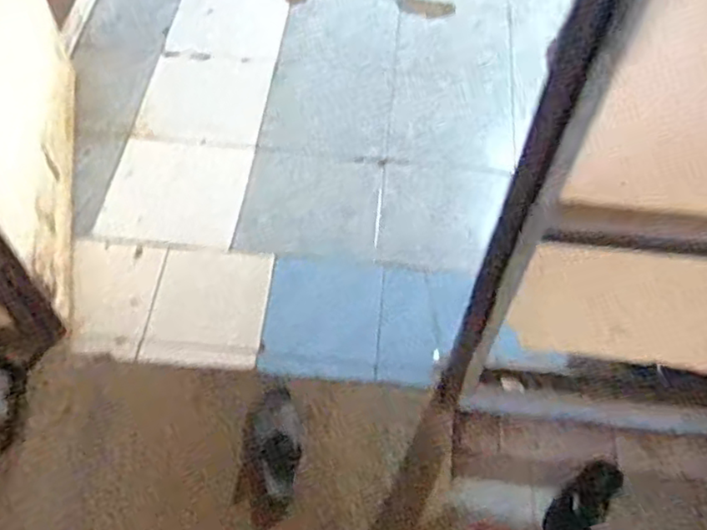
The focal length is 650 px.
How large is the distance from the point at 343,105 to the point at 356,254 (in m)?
0.564

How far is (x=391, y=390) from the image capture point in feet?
5.271

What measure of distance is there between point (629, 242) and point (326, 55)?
4.212ft

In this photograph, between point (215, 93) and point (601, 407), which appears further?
point (215, 93)

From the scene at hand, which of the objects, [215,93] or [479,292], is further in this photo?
[215,93]

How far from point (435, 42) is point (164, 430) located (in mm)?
1533

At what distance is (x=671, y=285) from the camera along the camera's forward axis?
1358mm

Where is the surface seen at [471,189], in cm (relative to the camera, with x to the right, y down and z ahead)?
(33.7, -21.5, 189.0)

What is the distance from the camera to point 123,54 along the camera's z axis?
2106 mm

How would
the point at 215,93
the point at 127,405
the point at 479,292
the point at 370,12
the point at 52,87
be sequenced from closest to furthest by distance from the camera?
1. the point at 479,292
2. the point at 127,405
3. the point at 52,87
4. the point at 215,93
5. the point at 370,12

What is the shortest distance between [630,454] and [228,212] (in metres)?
1.218

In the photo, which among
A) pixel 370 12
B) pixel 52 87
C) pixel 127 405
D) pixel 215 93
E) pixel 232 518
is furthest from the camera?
pixel 370 12

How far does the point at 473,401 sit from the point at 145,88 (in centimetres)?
137.2

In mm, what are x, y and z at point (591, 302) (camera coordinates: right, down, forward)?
(544, 87, 1497)

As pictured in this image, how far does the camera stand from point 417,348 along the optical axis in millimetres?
1659

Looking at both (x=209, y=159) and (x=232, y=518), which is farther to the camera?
(x=209, y=159)

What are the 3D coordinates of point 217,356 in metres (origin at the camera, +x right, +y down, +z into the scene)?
(-0.338, 0.229, 1.617)

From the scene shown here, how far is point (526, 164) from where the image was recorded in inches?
37.11

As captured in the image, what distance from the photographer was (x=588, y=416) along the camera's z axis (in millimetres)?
1591

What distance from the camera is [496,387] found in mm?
1587

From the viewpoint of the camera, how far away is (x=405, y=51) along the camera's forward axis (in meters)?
2.226

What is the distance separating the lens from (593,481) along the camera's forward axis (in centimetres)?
158.1

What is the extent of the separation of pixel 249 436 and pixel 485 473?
0.572 metres
